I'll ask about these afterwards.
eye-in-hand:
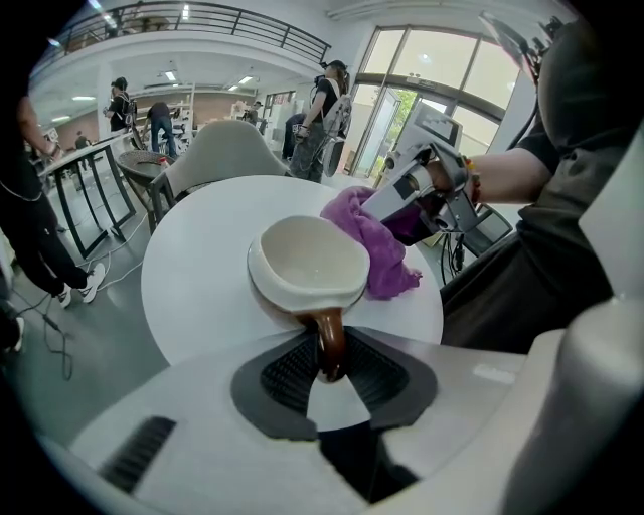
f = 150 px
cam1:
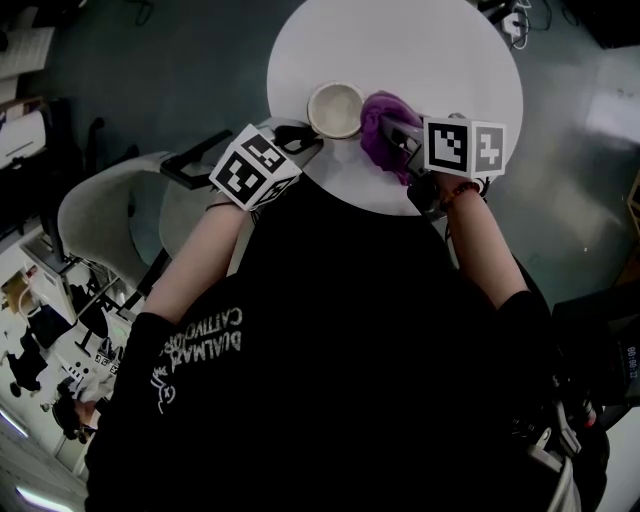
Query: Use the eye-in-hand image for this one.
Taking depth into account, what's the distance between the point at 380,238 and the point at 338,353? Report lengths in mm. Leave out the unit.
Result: 110
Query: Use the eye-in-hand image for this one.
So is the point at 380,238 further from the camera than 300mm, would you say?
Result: No.
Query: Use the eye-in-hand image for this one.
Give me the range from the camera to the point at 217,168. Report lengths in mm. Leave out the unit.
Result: 496
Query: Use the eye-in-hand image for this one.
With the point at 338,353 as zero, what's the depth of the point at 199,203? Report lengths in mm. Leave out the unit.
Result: 113
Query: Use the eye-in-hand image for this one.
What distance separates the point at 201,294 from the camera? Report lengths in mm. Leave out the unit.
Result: 125
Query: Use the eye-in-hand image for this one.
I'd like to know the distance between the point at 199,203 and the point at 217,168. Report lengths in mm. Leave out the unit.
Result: 486
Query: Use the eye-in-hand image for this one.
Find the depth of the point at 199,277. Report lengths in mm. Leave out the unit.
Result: 134
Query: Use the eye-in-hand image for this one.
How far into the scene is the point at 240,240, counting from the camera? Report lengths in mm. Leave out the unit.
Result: 190
